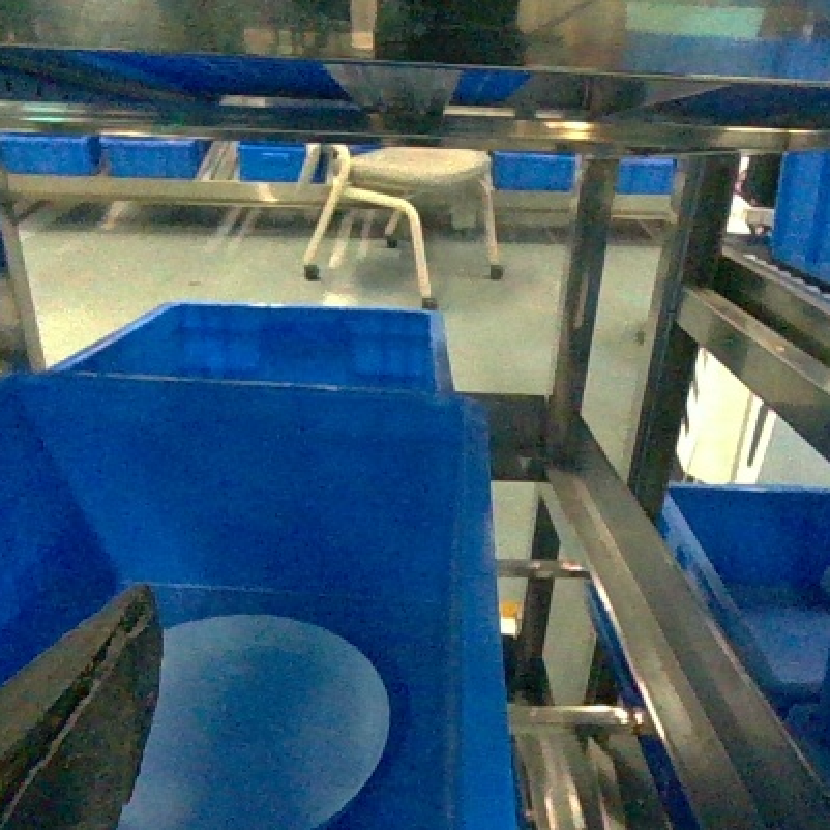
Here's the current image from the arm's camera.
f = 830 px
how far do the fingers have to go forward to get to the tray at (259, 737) 248 mm.
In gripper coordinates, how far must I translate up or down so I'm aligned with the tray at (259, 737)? Down by 323 mm.
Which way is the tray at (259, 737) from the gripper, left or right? Left.
